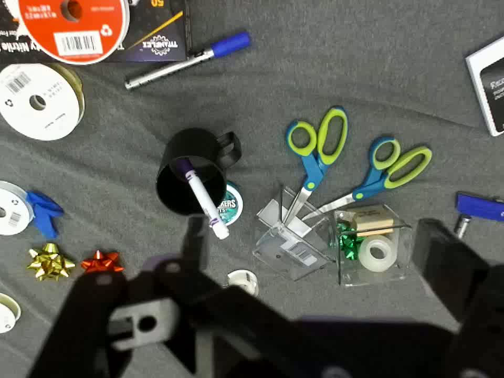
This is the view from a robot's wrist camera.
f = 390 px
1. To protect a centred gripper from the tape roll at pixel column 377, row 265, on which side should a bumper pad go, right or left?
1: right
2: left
1: right
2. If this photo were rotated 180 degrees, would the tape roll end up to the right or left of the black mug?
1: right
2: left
2: left
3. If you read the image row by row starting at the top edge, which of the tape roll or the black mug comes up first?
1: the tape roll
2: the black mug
2: the black mug
